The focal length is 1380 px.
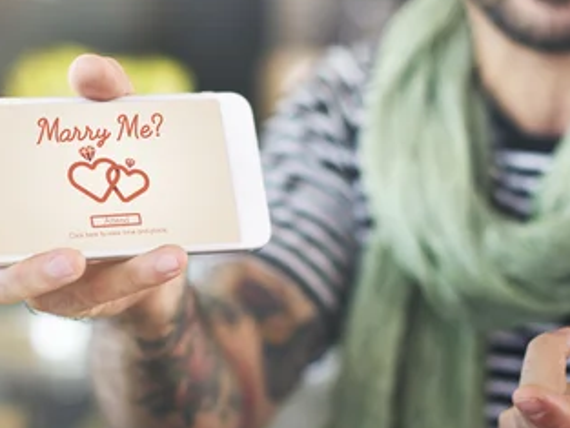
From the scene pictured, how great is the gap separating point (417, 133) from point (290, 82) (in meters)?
0.22

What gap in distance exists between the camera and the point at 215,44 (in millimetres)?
3205

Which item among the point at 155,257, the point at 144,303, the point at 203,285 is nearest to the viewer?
the point at 155,257

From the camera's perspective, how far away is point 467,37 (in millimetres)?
1148

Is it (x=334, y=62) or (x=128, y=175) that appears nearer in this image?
(x=128, y=175)

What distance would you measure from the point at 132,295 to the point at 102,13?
2608 mm

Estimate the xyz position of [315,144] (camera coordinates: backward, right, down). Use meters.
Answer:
(-1.18, 0.03, -0.06)

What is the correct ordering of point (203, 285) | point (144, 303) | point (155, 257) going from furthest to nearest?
point (203, 285) > point (144, 303) > point (155, 257)

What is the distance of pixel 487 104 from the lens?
1.13 meters

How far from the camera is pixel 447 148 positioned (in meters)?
1.10

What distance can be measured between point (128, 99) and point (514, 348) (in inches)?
17.8

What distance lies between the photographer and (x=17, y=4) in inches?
124

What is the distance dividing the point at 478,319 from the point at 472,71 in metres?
0.21

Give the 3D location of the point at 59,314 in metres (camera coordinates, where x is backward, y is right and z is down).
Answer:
(-0.76, -0.13, 0.06)

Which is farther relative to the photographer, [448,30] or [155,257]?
[448,30]

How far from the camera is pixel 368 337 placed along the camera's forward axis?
3.66 feet

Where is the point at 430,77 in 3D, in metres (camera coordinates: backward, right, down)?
(-1.15, 0.12, -0.11)

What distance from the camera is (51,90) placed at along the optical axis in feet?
8.72

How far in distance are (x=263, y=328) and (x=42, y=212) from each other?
0.40 m

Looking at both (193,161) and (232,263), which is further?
(232,263)

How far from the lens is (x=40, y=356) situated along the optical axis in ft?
8.90

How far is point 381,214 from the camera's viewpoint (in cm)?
110

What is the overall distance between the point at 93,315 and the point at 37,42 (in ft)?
8.39
